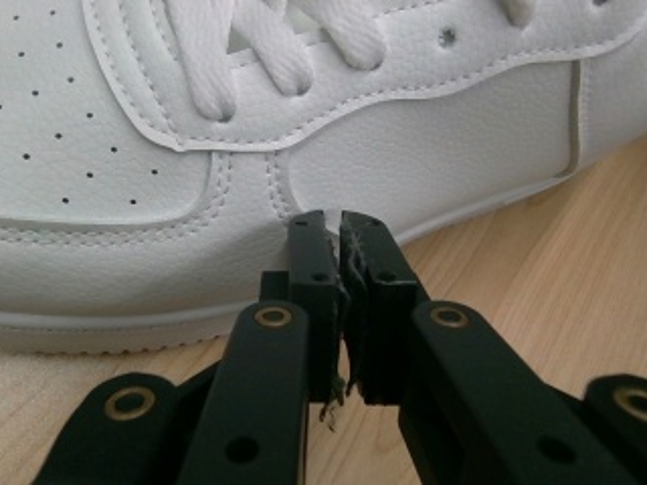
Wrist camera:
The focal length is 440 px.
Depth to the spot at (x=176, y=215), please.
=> 4.1 inches
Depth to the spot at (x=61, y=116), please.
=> 3.6 inches
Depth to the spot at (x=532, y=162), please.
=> 6.3 inches
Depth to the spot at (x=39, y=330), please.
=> 4.2 inches
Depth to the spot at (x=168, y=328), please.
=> 4.3 inches
